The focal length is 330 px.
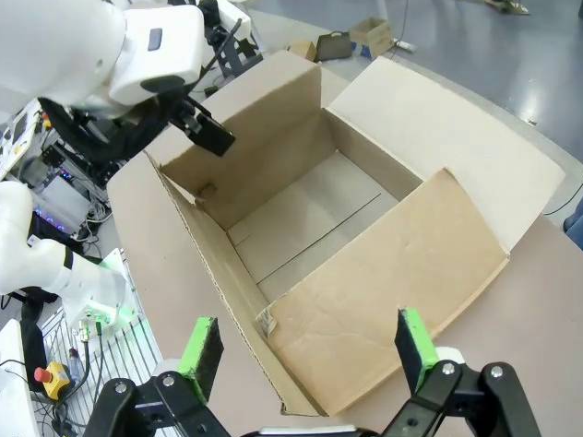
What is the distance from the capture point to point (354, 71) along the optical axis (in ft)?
6.705

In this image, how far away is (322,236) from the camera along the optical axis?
49.2 cm

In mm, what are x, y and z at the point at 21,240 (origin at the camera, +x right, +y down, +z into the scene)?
(-510, 37, 482)

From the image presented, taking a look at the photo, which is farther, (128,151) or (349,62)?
(349,62)

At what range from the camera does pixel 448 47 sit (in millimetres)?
1831

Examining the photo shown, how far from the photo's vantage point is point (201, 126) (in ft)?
1.031

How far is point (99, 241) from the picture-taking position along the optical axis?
205.4cm

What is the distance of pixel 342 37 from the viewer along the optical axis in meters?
2.233

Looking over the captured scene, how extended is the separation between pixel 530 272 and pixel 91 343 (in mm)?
919

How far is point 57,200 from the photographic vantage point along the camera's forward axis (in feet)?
6.182

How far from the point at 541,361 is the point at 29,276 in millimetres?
838

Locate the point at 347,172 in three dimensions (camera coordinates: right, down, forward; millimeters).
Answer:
(91, -75, 539)

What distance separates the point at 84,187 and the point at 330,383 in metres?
2.308

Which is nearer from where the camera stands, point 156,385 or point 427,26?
point 156,385

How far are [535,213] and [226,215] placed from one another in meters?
0.443

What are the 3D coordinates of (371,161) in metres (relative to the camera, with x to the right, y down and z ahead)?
(0.117, -0.084, 0.476)

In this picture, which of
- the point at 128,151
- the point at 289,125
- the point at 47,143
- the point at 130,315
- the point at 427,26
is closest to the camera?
the point at 128,151

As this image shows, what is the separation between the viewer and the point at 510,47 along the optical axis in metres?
1.654

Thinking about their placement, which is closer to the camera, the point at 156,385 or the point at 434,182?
the point at 156,385

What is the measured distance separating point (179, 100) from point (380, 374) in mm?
311

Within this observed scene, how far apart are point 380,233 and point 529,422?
245mm

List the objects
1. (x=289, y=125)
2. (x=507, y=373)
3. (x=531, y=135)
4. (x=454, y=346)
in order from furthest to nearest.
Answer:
(x=531, y=135), (x=289, y=125), (x=454, y=346), (x=507, y=373)

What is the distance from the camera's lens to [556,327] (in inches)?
12.29
